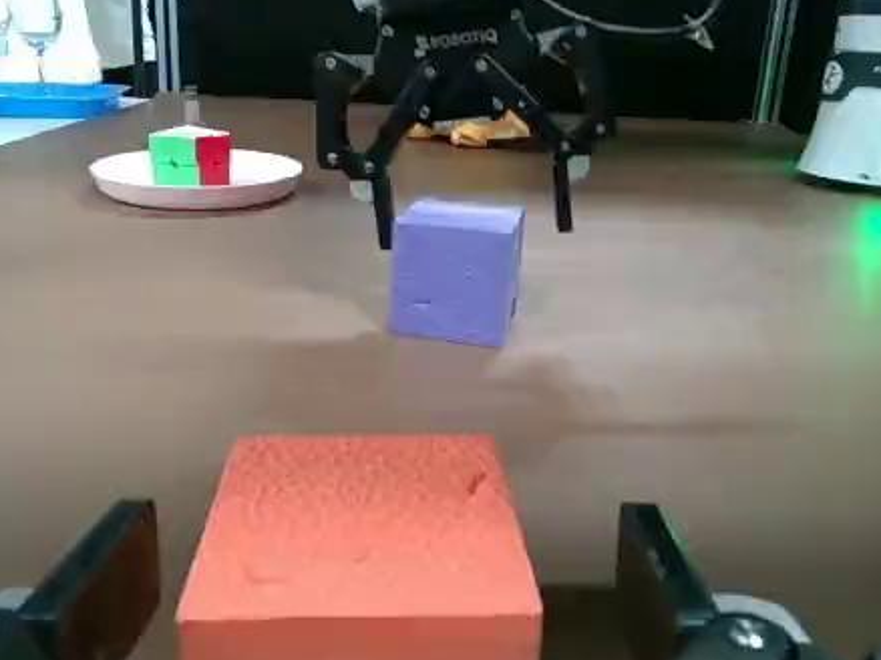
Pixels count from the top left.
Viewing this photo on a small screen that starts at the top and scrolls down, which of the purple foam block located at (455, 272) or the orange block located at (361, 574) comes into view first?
the purple foam block

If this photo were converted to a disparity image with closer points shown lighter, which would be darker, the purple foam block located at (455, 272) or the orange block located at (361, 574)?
the purple foam block

